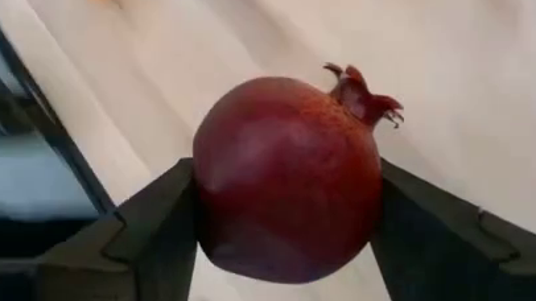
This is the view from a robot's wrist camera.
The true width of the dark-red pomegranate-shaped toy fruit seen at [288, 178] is 0.041 m.
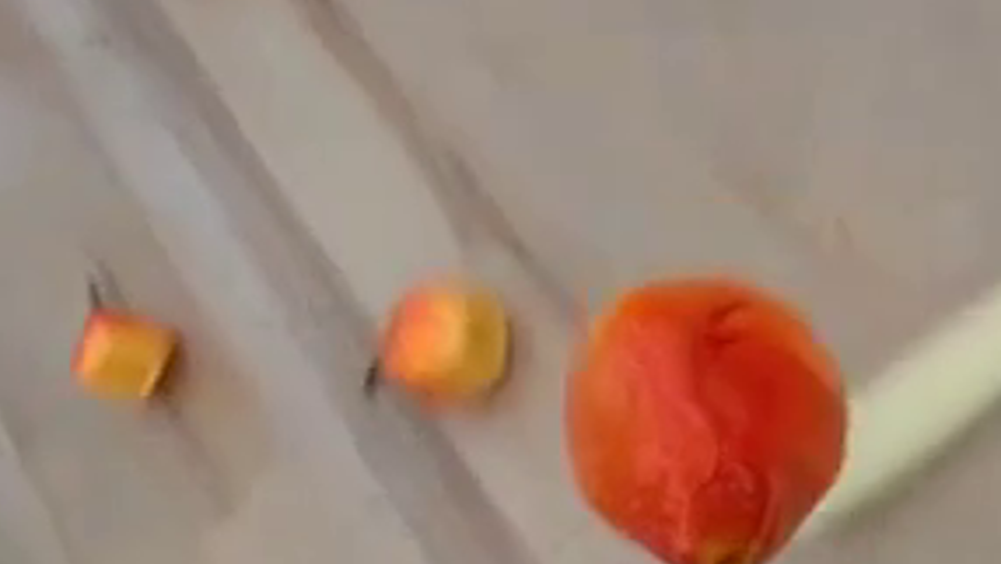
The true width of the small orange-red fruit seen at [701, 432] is 0.029 m.
